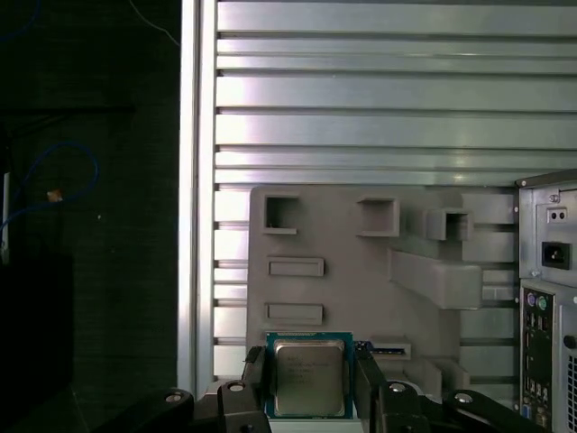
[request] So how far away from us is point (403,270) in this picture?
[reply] 31.8 cm.
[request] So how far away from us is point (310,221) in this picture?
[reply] 36.3 cm.
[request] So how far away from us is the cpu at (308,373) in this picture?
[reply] 15.0 cm.
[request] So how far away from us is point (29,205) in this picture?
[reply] 120.3 cm.
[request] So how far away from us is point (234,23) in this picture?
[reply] 37.1 cm.
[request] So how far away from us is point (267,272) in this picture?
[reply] 35.1 cm.
